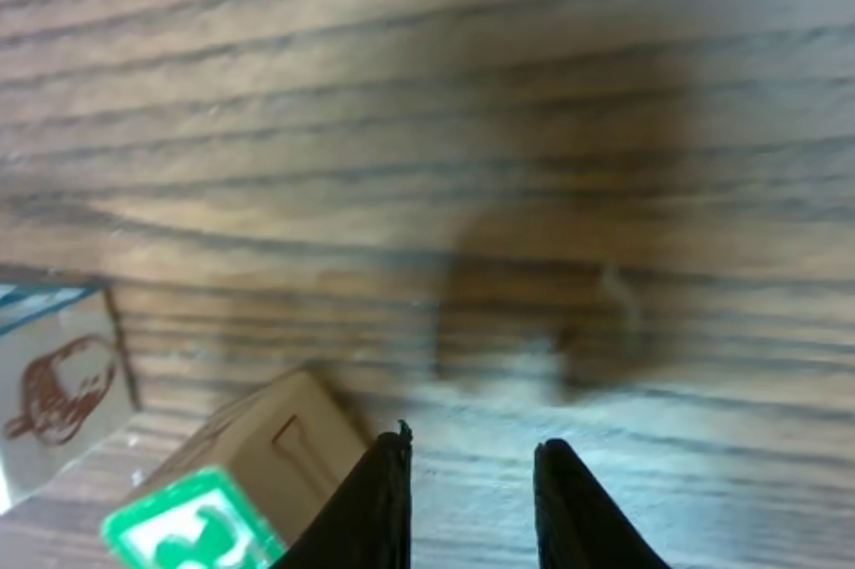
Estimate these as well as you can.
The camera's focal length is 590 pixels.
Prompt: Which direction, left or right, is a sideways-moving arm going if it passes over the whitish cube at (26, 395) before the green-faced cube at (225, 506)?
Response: right

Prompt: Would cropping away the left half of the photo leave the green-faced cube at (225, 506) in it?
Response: no

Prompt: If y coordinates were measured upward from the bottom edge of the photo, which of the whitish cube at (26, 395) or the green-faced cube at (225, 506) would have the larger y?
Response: the whitish cube

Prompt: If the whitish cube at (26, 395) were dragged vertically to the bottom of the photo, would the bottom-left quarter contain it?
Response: yes

